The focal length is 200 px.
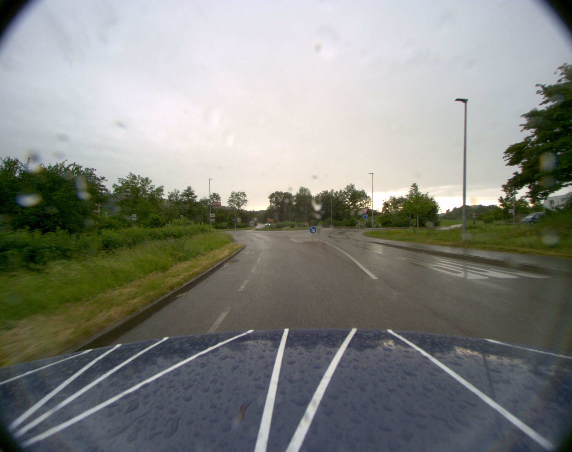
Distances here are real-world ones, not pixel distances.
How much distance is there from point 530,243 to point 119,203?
81.2 meters

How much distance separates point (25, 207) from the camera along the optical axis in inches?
559

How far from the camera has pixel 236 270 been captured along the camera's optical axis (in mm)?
7946

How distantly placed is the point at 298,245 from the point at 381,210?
5473 centimetres

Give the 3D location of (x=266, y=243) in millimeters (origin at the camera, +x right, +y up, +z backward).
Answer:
(-1861, -1394, -18565)

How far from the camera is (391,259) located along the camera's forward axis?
886 centimetres

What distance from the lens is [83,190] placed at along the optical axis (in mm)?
17803

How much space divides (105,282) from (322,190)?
65.4m

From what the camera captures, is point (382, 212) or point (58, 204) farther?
point (382, 212)

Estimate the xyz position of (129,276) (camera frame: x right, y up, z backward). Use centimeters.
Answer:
(-416, -126, -528)

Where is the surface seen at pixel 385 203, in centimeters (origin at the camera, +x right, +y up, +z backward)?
(3029, 759, -6191)

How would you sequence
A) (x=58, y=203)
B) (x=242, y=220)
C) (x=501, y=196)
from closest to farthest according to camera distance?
(x=58, y=203), (x=501, y=196), (x=242, y=220)

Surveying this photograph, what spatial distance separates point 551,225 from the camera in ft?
34.5

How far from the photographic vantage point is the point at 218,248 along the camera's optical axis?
1256 cm

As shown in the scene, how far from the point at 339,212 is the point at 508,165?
46.3 metres

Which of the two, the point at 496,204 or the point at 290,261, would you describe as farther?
the point at 496,204

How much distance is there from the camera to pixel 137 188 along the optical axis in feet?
162

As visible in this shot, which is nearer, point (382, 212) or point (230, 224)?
point (382, 212)

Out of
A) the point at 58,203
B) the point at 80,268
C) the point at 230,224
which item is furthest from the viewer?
the point at 230,224

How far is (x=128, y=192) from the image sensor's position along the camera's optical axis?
51.4 metres

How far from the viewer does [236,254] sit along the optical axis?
11540 millimetres

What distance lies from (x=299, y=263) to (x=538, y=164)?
16.3 meters

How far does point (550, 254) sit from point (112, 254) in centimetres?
1560
